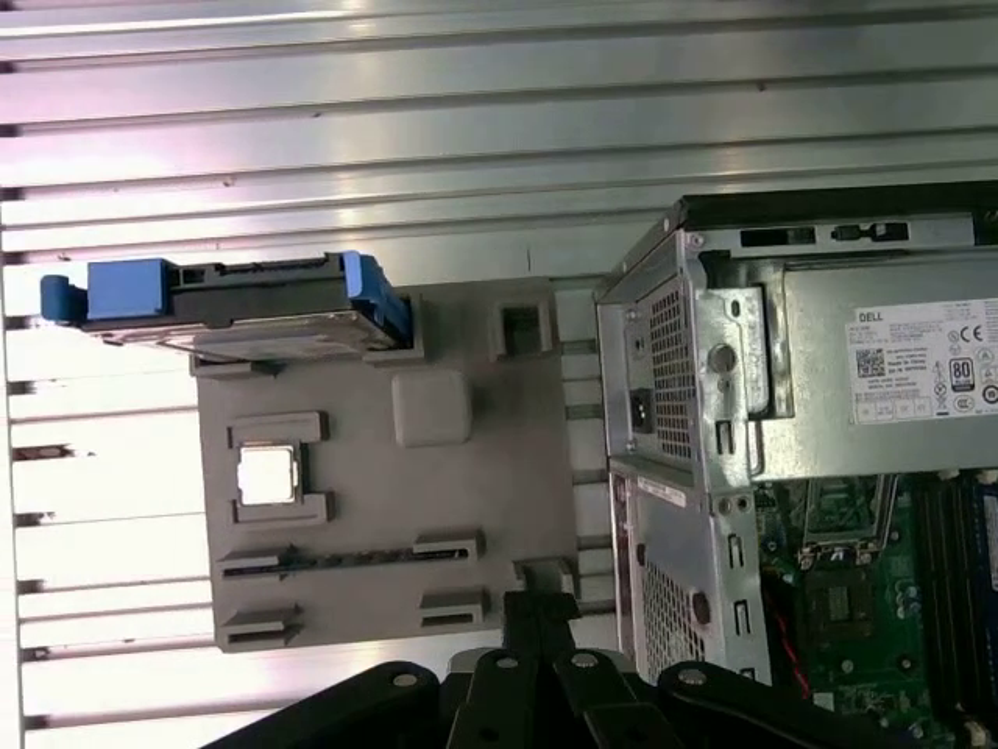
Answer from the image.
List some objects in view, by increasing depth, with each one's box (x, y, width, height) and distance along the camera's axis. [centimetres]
silver power supply unit: [597, 183, 401, 499]; 22.3 cm
green motherboard: [756, 477, 198, 272]; 36.0 cm

